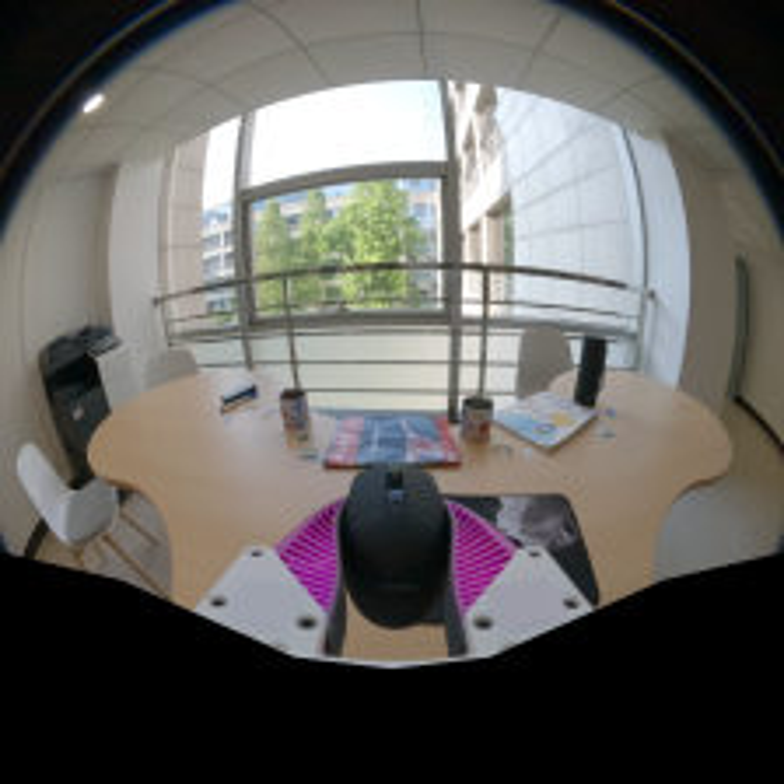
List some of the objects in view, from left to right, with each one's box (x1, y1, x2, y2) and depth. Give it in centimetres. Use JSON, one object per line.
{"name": "white chair", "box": [147, 350, 200, 388], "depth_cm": 140.5}
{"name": "mug", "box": [280, 388, 312, 430], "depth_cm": 71.6}
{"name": "red and blue magazine", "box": [322, 416, 462, 469], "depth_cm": 68.5}
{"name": "black mouse pad", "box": [424, 494, 598, 623], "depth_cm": 43.6}
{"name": "mug", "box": [462, 396, 494, 441], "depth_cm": 64.3}
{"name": "white open book", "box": [494, 392, 595, 452], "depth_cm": 73.2}
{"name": "white chair", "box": [514, 326, 574, 399], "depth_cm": 148.7}
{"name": "black cylindrical bottle", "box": [574, 336, 606, 406], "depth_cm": 74.2}

